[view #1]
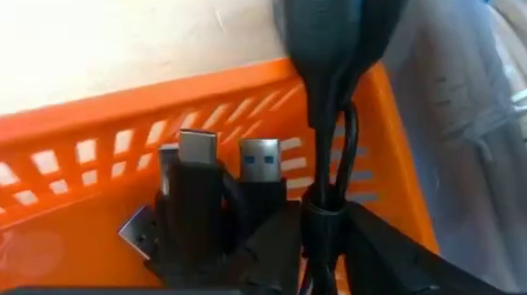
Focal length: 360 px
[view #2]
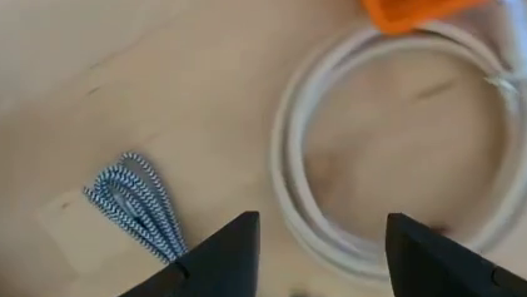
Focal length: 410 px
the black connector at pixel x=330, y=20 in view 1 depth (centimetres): 8.5
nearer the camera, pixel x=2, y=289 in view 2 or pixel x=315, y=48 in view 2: pixel x=315, y=48 in view 2
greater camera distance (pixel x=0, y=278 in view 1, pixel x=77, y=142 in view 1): pixel x=0, y=278 in view 1
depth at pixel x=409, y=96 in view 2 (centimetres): 21.3
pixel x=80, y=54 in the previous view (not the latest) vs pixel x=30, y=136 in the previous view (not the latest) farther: pixel x=80, y=54 in the previous view (not the latest)
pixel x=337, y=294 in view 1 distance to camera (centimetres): 9.7
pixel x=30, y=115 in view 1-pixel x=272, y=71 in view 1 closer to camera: pixel x=30, y=115 in view 1
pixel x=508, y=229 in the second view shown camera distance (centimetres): 22.8
